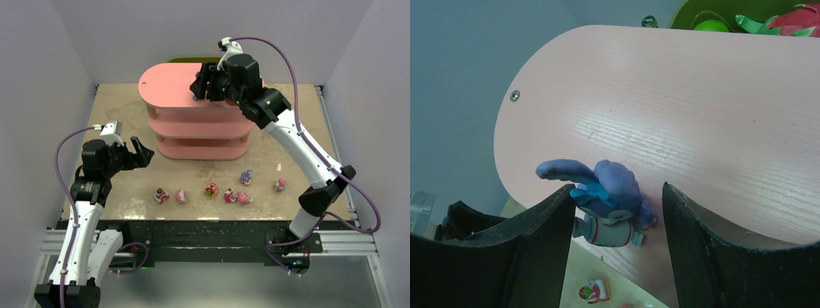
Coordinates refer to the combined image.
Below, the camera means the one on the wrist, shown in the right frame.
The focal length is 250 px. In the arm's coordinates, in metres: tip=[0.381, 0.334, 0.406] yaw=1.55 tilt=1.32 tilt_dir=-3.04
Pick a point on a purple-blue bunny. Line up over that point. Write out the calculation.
Purple-blue bunny: pixel (613, 200)
Spot straight below the gripper: (617, 188)
Offset right in the picture ~ 0.006 m
Offset up in the picture ~ -0.012 m
Picture right, in the arm's axes = (cos(yaw), sin(yaw)) = (cos(1.55), sin(1.55)) = (0.021, 1.000)
Picture up, in the arm's axes = (-sin(yaw), cos(yaw)) = (-1.000, 0.021)
Move = offset right * picture right + offset up * picture up = 0.006 * (0.021, 1.000) + (-0.012) * (-1.000, 0.021) = (0.012, 0.006) m
Target = tip + move = (0.381, 0.334) + (0.012, 0.006) = (0.393, 0.340) m
Length of the move = sqrt(0.012**2 + 0.006**2) = 0.013 m
Lined up before the move (within 0.02 m)? 0.013 < 0.02, so yes
